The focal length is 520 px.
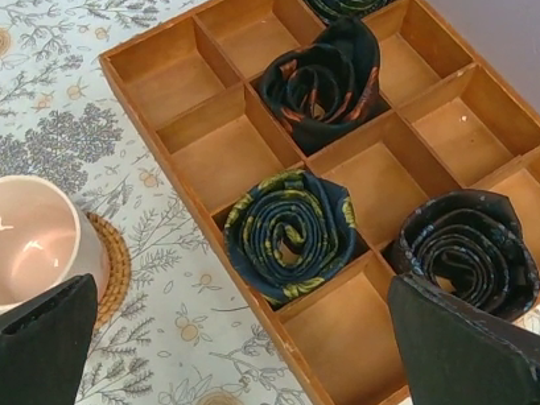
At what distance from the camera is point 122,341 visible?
1.238ft

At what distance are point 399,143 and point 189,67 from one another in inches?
7.78

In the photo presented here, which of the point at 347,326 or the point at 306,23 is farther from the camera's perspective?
the point at 306,23

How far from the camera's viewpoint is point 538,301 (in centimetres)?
34.8

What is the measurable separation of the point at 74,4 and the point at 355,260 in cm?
37.5

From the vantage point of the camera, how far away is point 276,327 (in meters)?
0.336

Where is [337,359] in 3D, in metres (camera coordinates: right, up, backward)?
(0.048, -0.114, -0.372)

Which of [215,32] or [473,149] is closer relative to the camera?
[473,149]

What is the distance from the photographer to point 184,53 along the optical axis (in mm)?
470

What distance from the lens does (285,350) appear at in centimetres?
33.3

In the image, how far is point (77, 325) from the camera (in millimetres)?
131

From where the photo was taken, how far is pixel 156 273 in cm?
39.9

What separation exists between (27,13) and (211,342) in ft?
1.215

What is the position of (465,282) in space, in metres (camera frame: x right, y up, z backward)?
(0.138, -0.057, -0.370)

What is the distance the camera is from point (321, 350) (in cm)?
37.4

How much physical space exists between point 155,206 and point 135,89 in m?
0.113

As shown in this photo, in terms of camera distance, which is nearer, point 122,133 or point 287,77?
point 287,77

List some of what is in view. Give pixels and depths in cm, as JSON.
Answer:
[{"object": "box", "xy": [214, 46], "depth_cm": 43.2}, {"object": "coasters", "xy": [116, 268], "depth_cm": 39.6}]
